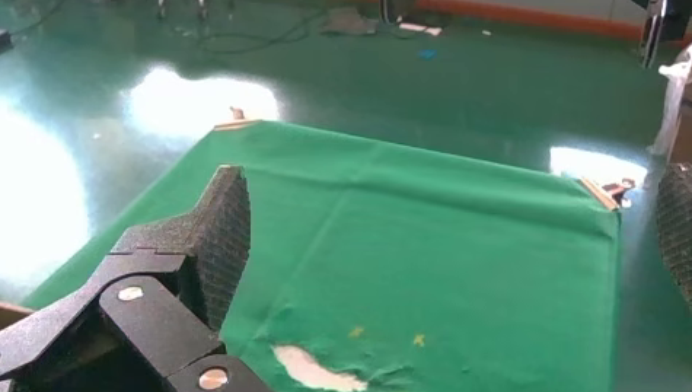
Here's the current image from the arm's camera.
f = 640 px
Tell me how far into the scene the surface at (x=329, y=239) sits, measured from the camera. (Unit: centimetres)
76.8 centimetres
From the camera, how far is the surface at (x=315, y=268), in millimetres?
728 millimetres
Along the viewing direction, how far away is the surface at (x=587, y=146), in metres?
2.269 metres
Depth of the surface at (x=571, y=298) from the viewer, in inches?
26.7 inches
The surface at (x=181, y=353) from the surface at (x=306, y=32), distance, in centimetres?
310.2 centimetres
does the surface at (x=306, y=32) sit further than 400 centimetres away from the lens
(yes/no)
no
